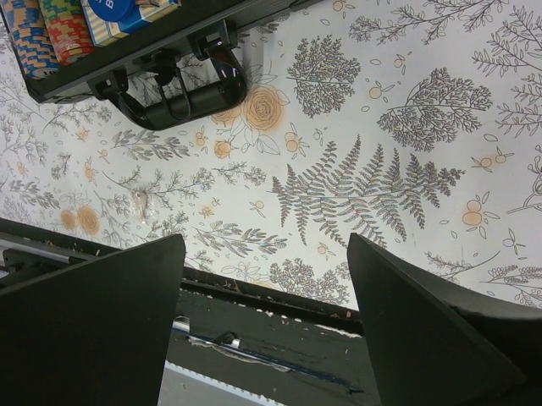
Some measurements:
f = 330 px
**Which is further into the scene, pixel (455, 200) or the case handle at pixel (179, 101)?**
the case handle at pixel (179, 101)

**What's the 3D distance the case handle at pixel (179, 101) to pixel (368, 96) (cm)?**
16.8 centimetres

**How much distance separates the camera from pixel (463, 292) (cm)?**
8.2 centimetres

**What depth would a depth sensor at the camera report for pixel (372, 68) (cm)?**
25.4 centimetres

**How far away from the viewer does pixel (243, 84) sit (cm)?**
28.0 centimetres

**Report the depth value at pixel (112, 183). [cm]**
40.0 centimetres

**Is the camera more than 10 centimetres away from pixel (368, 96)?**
yep

